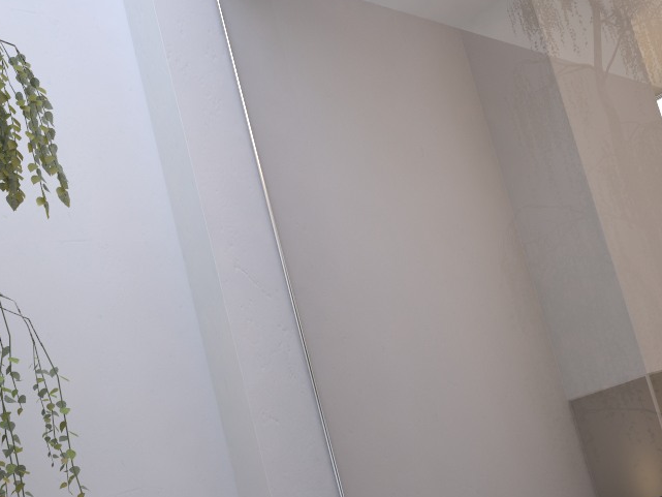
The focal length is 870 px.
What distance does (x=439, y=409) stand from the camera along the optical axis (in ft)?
9.37

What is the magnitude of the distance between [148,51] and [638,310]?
2.23 metres

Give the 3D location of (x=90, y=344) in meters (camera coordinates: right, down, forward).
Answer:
(-0.78, 0.33, 3.11)

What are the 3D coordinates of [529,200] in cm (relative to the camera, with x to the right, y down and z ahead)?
(59, -15, 258)

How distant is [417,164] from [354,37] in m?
0.55

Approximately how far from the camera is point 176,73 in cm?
352

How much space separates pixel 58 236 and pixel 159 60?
806 millimetres

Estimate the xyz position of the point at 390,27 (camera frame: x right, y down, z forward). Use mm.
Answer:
(196, -747, 3032)

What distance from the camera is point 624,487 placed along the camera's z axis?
2315mm

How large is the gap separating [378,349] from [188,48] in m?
1.43

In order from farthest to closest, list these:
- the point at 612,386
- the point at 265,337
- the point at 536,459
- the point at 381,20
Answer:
the point at 265,337, the point at 381,20, the point at 536,459, the point at 612,386

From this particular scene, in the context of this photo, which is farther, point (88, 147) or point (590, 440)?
point (88, 147)

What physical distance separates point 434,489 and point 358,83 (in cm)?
144

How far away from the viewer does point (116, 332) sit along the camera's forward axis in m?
3.18

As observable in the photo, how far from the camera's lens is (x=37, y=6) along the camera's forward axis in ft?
11.5

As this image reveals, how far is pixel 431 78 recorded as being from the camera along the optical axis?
114 inches

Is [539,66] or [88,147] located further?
[88,147]

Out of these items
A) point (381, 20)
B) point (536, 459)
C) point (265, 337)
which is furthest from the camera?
point (265, 337)

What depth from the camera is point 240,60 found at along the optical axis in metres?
3.68

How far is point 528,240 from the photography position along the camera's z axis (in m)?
2.58

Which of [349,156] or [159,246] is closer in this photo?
[349,156]

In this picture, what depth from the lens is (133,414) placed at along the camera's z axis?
3.10 m

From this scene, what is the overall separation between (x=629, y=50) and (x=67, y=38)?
7.01ft
